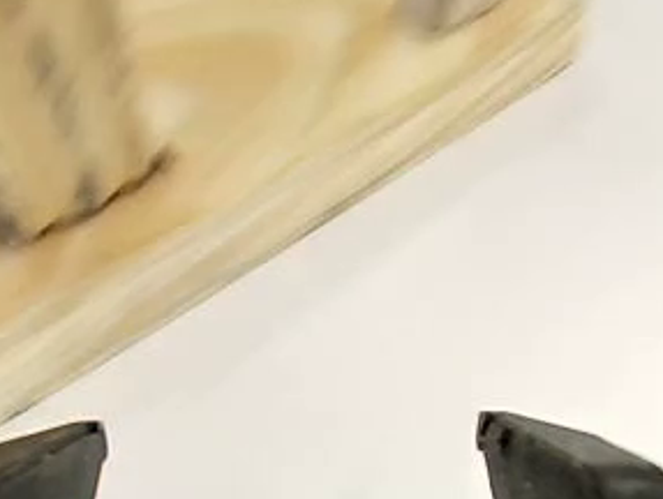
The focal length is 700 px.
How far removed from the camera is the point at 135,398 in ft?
0.58

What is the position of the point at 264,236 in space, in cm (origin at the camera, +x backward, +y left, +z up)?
(-20.5, 2.0, 0.3)

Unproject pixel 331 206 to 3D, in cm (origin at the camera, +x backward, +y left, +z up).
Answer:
(-22.2, 0.0, 1.3)

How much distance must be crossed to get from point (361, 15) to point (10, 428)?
0.17 m

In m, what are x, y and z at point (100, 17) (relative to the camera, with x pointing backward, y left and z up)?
(-0.156, 0.049, 0.048)

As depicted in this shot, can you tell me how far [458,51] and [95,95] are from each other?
124mm

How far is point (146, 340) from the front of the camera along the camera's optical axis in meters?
0.19

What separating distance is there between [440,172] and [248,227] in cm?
8.1

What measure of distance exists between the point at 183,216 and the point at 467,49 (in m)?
0.12

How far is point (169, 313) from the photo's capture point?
193mm

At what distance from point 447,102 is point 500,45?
29mm

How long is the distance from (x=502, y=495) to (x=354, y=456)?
0.258 feet

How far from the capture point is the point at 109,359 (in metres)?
0.18

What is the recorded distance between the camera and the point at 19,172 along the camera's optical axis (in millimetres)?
161

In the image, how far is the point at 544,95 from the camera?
27.9 centimetres

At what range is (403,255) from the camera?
0.22 metres

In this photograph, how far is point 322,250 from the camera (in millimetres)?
217

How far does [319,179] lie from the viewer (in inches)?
8.27
